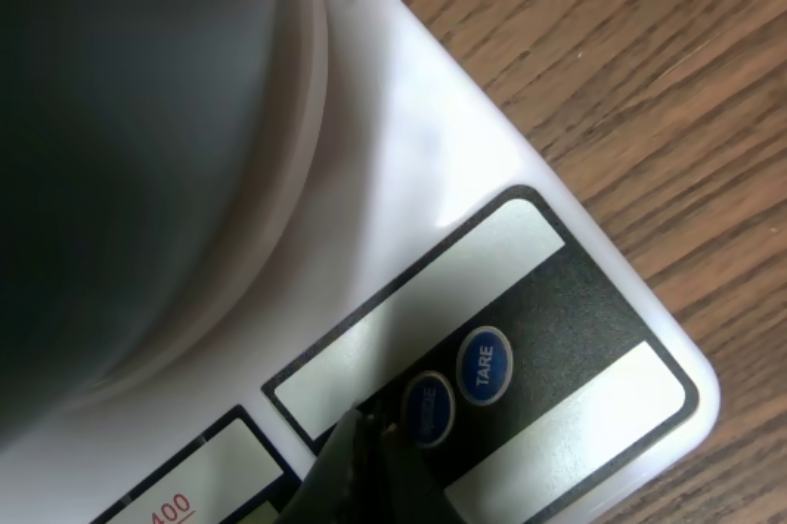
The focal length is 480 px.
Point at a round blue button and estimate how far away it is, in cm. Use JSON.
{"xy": [486, 359], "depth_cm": 9.5}
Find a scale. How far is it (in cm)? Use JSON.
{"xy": [443, 245], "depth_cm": 9.6}
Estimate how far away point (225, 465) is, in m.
0.10
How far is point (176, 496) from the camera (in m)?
0.10
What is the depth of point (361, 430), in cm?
8.5
